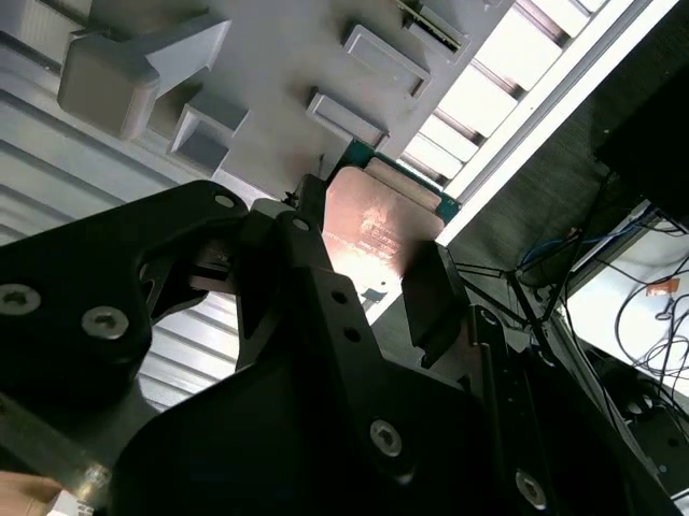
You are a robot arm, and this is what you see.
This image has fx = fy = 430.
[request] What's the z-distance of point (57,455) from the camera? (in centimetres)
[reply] 5.6
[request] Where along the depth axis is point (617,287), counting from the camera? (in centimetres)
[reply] 127.9
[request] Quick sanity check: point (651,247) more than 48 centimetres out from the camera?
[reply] Yes
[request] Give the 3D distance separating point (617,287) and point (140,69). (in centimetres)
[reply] 145.2
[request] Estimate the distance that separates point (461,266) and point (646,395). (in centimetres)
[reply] 101.5
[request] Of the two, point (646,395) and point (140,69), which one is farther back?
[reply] point (646,395)
